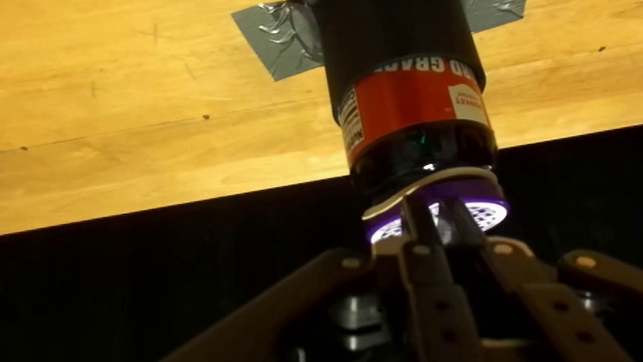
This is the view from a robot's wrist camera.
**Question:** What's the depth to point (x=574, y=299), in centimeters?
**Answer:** 9.9 cm.

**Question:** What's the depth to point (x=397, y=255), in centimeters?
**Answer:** 12.8 cm.

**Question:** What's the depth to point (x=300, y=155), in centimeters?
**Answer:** 45.3 cm.

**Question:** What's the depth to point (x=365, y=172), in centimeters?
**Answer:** 22.4 cm.

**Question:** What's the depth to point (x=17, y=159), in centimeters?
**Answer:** 39.3 cm.

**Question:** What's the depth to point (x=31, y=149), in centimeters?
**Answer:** 38.1 cm.

